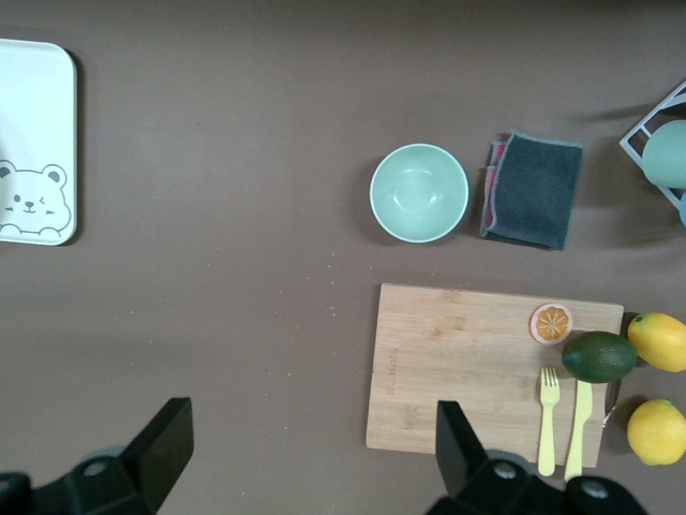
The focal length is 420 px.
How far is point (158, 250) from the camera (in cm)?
58.2
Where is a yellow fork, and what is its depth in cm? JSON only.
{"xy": [549, 376], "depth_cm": 56.4}
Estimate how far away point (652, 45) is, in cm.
53.0
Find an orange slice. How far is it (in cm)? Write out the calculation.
Pixel: (551, 322)
Edge pixels: (530, 323), (572, 323)
Size in the image = 572 - 530 = 42 px
Actual size ≈ 5.8 cm
Depth = focal length · actual size / size in the image = 420 · 5.8 / 42 = 58.0 cm
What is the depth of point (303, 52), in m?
0.545
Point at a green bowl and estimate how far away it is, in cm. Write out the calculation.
Pixel: (420, 188)
Edge pixels: (419, 144), (419, 243)
Size in the image = 243 - 144 = 99 px
Actual size ≈ 12.2 cm
Depth = focal length · actual size / size in the image = 420 · 12.2 / 99 = 51.8 cm
